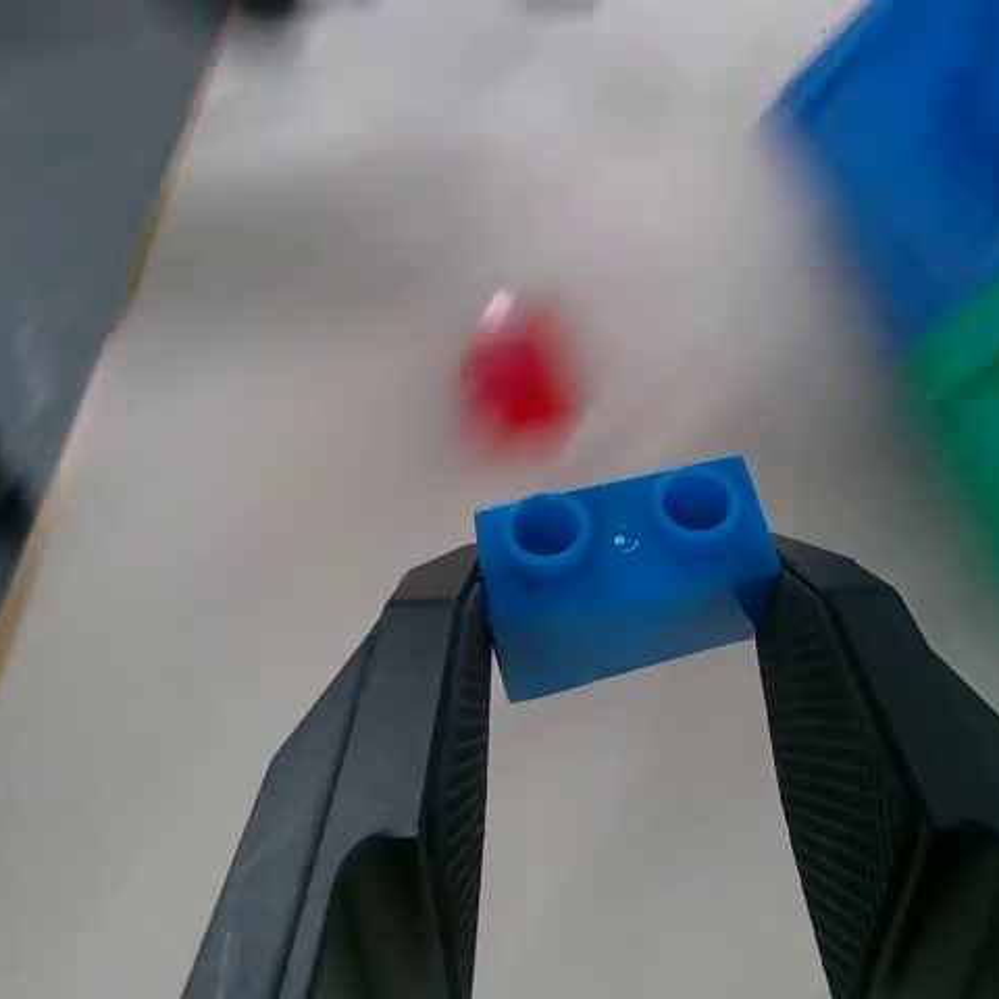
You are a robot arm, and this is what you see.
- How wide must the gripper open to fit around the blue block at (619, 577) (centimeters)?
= 3.2
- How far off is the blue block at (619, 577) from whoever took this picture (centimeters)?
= 8.9
